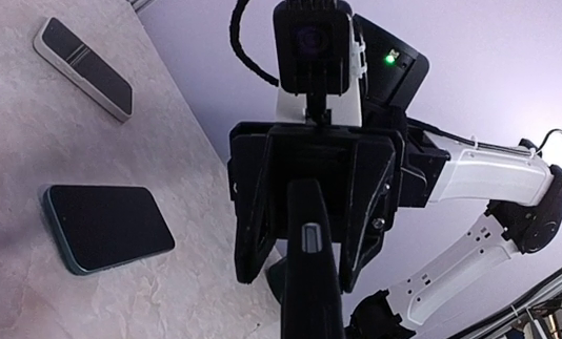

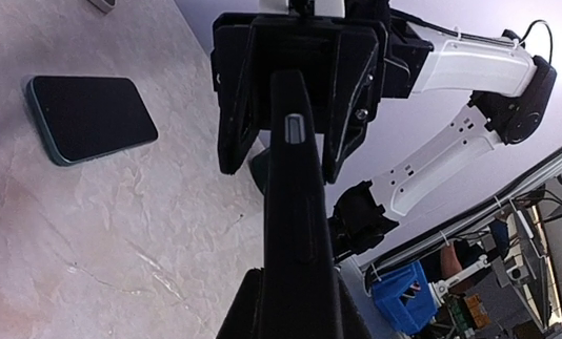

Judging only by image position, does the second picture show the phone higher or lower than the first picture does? Higher.
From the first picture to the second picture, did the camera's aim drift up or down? Down.
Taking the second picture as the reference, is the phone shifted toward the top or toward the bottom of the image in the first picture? Toward the bottom.
